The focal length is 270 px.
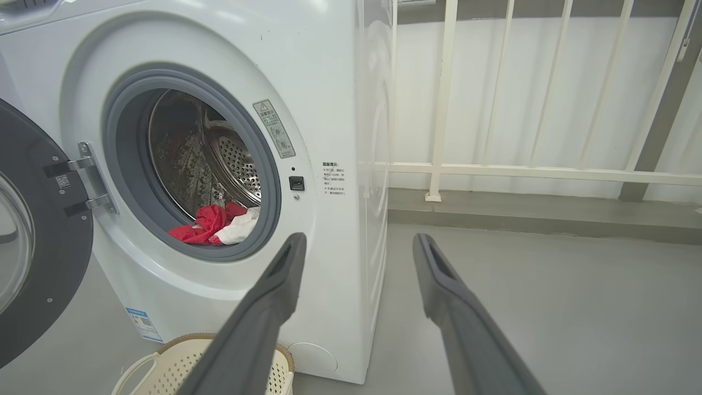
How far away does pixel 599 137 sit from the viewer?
3.344 feet

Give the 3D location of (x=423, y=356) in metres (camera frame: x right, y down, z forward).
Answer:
(0.168, 0.365, 0.591)

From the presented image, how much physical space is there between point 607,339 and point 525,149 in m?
0.71

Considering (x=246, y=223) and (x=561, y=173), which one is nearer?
(x=246, y=223)

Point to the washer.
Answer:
[329, 109]

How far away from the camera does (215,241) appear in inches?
19.84

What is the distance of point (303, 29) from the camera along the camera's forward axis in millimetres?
290

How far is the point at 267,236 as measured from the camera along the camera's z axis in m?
0.44

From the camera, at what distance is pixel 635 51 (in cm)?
88.3

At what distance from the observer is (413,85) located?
1.02 m

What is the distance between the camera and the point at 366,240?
42.7 cm

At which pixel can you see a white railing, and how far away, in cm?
[521, 169], 102.4 cm

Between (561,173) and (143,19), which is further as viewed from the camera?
(561,173)

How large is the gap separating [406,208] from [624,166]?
909 mm

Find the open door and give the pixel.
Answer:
[33,247]

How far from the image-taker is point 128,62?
36.9cm

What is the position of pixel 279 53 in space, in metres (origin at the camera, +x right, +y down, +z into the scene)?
(-0.079, -0.161, 0.305)

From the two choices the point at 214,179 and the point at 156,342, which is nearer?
the point at 156,342

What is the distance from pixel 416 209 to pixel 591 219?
2.168ft

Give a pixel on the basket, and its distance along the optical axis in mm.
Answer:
(175, 362), 510 mm

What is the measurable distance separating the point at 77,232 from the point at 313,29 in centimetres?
51.6
